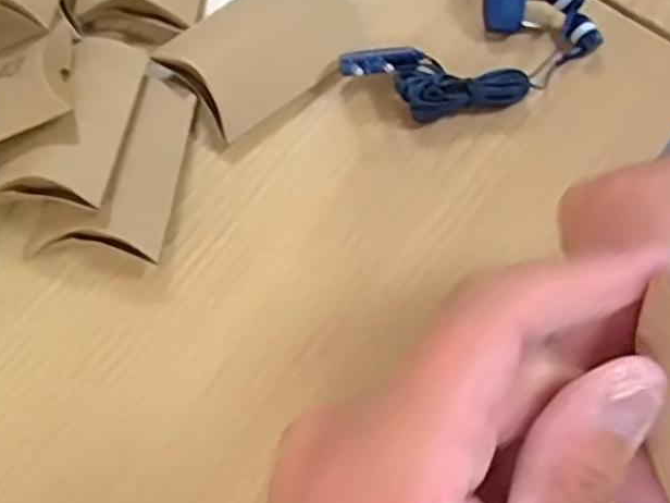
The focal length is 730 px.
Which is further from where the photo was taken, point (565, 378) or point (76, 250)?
point (76, 250)

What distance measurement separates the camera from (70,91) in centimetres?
30.4

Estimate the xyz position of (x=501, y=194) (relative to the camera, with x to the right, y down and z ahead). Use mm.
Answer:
(69, -24, 308)

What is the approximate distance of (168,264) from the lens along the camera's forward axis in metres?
0.303

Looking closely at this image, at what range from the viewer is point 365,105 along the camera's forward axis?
0.331 m

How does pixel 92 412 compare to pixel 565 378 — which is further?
pixel 92 412

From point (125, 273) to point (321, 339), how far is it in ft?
0.284

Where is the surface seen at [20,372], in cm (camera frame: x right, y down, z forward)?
(-12.6, 4.8, 28.8)

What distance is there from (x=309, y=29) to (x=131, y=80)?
0.282 ft

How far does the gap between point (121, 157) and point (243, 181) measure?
0.171ft

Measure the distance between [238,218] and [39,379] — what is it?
0.103m

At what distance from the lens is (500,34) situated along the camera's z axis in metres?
0.342

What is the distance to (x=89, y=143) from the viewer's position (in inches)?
11.68

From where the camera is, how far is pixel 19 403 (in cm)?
28.4

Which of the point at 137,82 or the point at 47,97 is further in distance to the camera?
the point at 137,82

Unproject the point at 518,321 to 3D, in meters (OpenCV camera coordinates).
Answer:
(0.035, 0.014, 0.144)

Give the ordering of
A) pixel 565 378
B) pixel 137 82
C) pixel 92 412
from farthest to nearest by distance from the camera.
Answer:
pixel 137 82
pixel 92 412
pixel 565 378

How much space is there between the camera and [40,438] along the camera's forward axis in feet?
0.913

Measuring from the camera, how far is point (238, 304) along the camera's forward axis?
11.62 inches

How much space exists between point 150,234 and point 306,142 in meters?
0.079

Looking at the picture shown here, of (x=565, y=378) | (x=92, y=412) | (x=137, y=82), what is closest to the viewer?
(x=565, y=378)

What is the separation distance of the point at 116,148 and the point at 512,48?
186 mm

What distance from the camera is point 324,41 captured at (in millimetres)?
340
